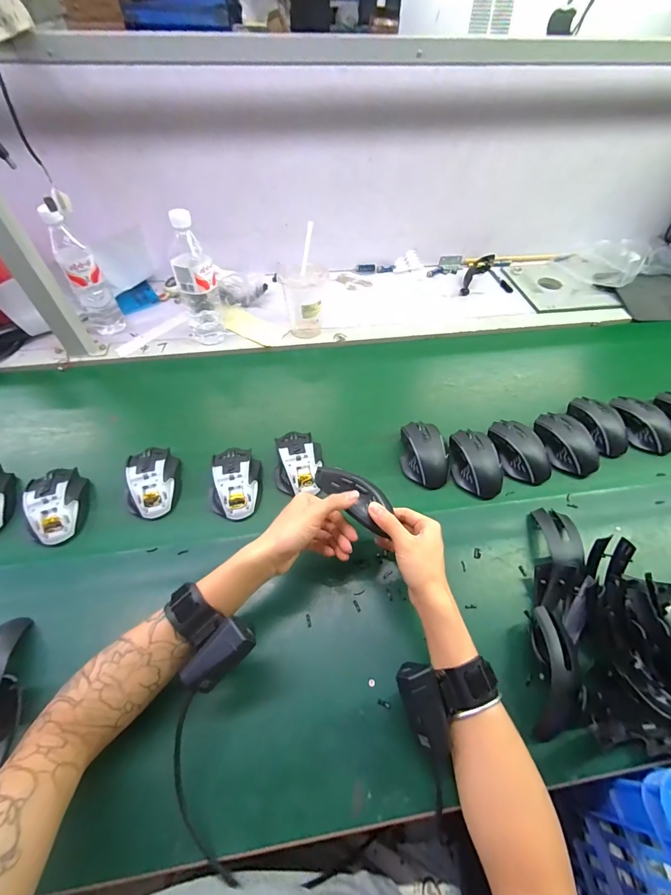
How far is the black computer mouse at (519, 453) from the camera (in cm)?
58.2
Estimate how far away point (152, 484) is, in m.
0.523
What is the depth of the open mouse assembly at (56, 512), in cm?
52.0
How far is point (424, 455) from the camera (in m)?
0.556
